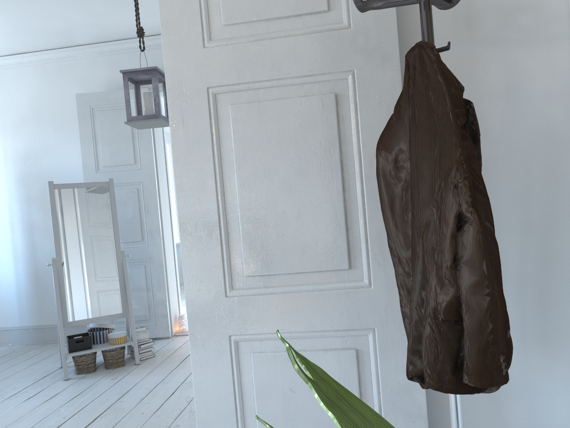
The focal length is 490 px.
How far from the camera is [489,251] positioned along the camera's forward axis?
991 mm

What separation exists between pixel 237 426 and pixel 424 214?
873 mm

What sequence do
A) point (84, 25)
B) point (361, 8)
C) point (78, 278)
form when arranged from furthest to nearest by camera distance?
point (84, 25)
point (78, 278)
point (361, 8)

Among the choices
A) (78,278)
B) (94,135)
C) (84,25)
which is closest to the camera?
(78,278)

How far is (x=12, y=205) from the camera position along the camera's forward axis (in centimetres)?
490

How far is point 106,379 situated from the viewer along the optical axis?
3.59m

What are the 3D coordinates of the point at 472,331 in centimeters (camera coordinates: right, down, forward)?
(35, 20, 93)

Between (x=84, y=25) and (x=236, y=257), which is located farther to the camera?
(x=84, y=25)

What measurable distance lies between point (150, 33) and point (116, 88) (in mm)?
618

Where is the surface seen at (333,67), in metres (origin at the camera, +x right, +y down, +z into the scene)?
(0.13, -0.43, 1.37)

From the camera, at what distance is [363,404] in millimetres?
380

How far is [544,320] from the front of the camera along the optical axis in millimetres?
1400

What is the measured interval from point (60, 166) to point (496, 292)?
4696 millimetres

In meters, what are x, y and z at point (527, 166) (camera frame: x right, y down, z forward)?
(0.68, -0.16, 1.39)

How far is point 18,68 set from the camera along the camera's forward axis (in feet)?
15.9

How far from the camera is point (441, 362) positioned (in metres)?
0.97

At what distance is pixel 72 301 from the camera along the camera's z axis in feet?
12.6

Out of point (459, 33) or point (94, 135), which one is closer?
point (459, 33)

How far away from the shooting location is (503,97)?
1391 mm

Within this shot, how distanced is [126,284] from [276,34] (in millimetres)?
3069

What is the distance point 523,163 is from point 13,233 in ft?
16.0

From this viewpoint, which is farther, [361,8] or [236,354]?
[236,354]

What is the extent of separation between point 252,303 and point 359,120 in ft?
1.97
